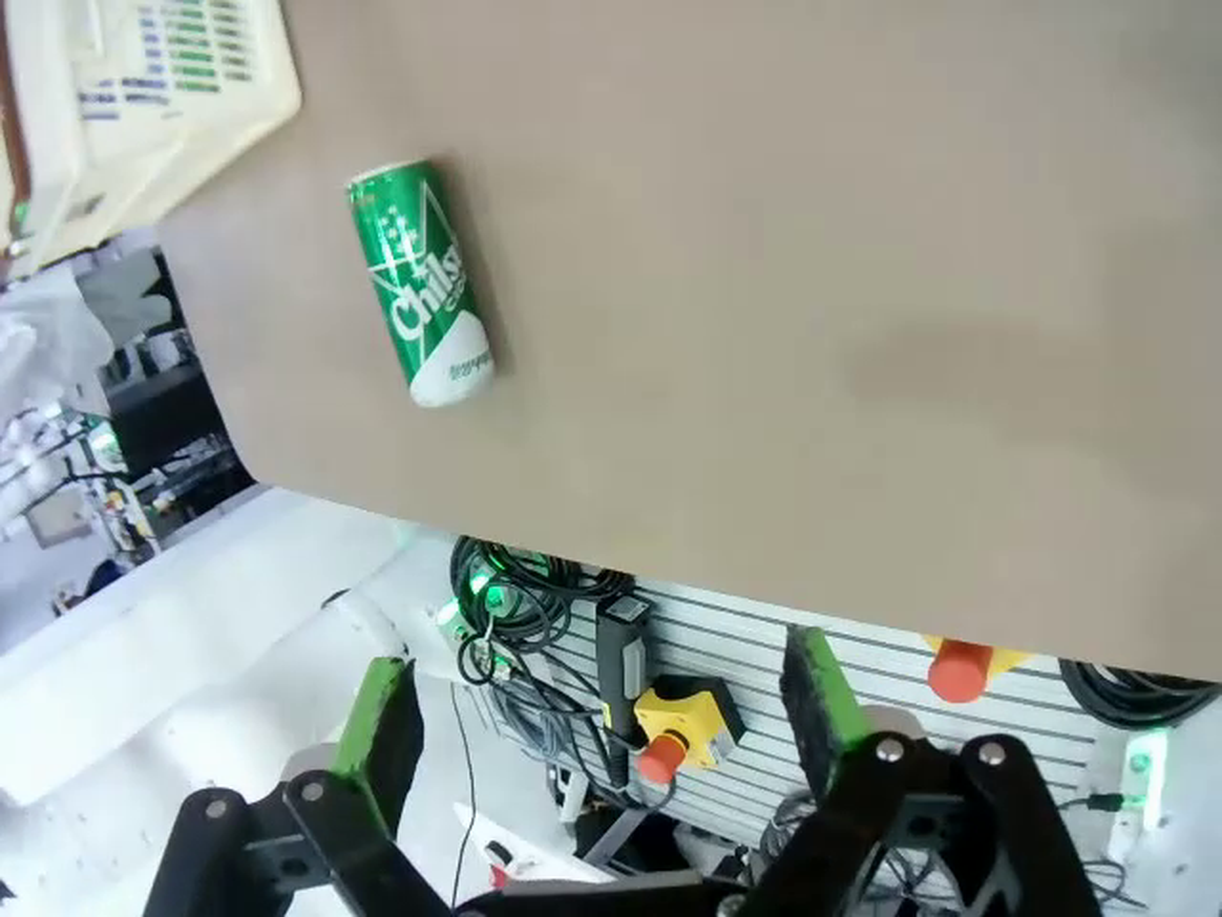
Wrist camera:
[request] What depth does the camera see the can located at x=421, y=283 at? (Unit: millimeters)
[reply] 350 mm
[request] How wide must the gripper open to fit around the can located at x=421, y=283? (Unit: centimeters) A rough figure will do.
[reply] 5 cm
